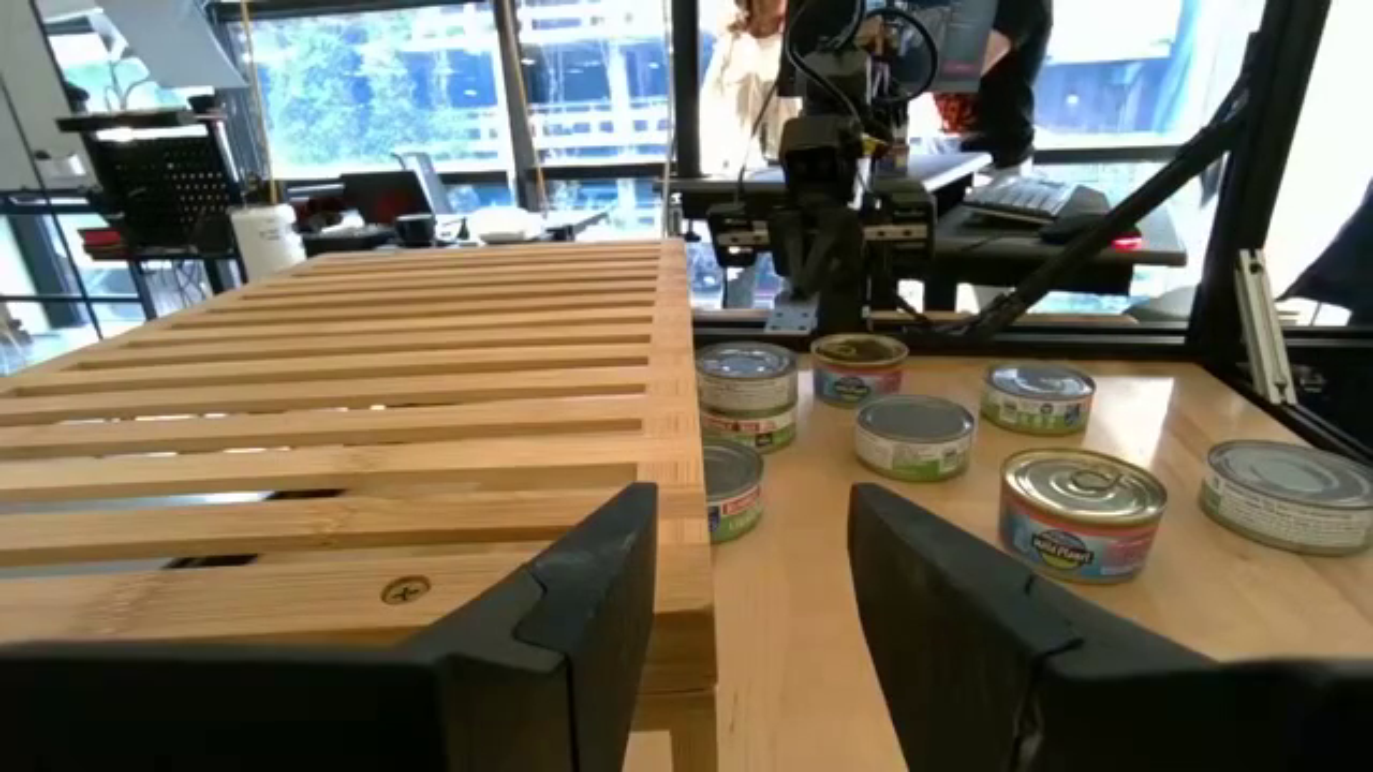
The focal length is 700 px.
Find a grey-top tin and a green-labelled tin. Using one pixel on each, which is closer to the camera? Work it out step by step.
Grey-top tin: pixel (1303, 474), depth ≈ 40.1 cm
Green-labelled tin: pixel (912, 429), depth ≈ 48.7 cm
Comparison: 40.1 < 48.7
Closer: grey-top tin
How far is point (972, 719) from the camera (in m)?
0.069
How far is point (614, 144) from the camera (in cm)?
338.0
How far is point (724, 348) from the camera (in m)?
0.563
